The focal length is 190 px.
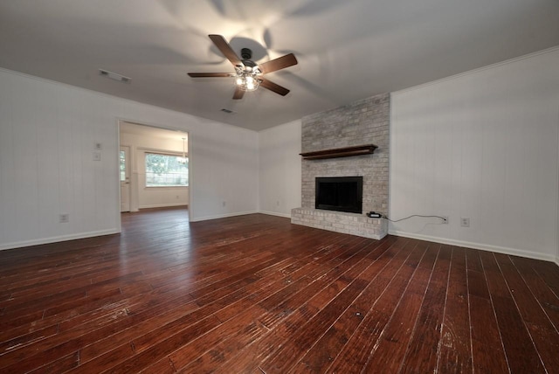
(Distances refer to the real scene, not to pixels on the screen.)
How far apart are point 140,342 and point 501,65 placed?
15.3 ft

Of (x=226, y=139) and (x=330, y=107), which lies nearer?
(x=330, y=107)

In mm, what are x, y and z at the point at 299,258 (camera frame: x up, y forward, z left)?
(-881, 2398, -243)

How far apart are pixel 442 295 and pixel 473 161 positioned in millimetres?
2149

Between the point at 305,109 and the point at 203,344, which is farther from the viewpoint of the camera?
the point at 305,109

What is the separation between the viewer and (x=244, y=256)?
8.10 feet

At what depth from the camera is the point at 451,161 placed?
2869 millimetres

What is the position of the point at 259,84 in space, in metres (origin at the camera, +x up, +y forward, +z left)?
(1.30, 2.46, 0.25)

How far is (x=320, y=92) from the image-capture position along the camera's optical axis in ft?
11.0

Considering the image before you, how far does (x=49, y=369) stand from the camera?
3.20ft

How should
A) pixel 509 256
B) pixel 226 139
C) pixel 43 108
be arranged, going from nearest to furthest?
1. pixel 509 256
2. pixel 43 108
3. pixel 226 139

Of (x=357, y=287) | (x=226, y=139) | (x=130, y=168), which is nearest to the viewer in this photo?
(x=357, y=287)

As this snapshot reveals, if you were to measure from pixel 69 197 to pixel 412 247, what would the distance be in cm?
539

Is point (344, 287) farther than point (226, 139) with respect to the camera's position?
No

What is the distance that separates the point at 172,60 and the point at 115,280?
2.58m

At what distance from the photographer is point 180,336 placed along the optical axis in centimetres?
119

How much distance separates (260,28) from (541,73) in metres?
3.38

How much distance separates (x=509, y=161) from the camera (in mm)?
2498

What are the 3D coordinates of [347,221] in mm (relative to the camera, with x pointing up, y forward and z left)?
(-621, 3488, -1218)

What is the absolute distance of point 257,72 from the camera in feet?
7.18

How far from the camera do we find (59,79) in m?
2.94

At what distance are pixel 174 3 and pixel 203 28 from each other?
0.30 m

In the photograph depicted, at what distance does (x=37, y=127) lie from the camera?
291 centimetres
